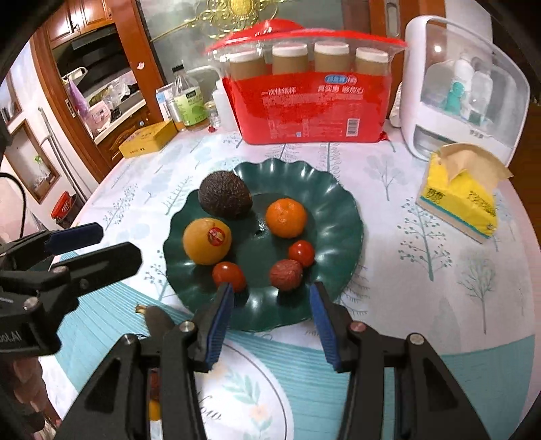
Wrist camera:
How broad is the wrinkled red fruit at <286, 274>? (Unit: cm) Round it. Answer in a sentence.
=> A gripper closing on the wrinkled red fruit at <286, 274> needs an opening of about 3 centimeters.
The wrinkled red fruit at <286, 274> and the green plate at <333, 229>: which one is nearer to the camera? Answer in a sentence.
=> Measured from the camera, the closer of the wrinkled red fruit at <286, 274> and the green plate at <333, 229> is the wrinkled red fruit.
